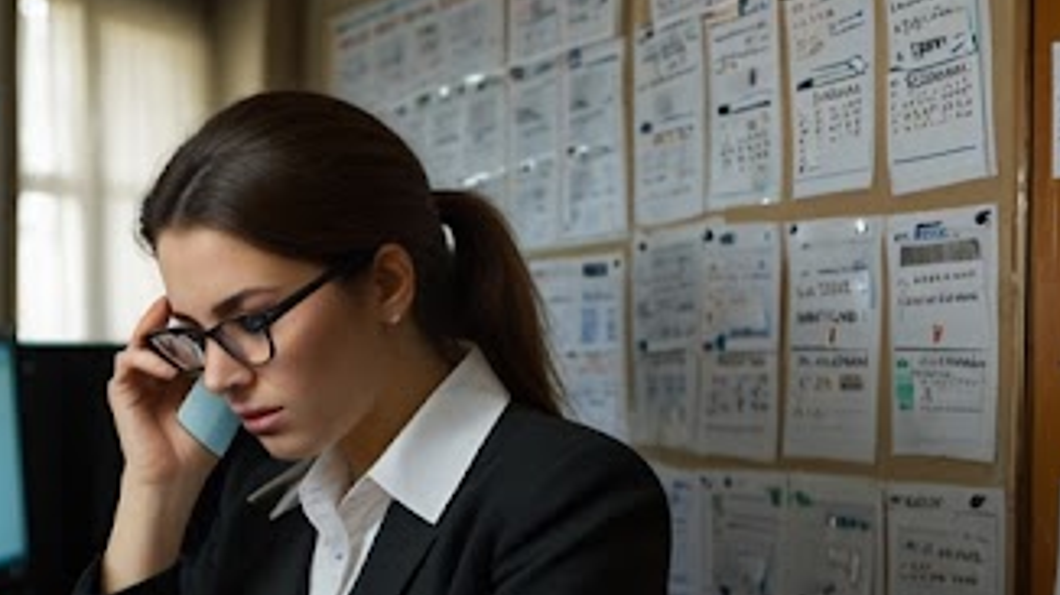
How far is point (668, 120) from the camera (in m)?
2.258
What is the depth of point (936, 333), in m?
1.880
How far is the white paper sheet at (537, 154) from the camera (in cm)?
250.4
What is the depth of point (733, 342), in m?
2.139
